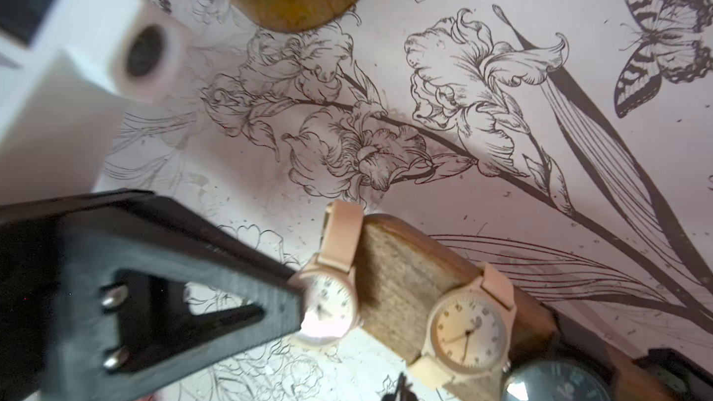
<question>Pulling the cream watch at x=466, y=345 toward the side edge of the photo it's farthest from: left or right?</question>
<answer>left</answer>
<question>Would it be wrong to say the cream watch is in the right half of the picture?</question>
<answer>no</answer>
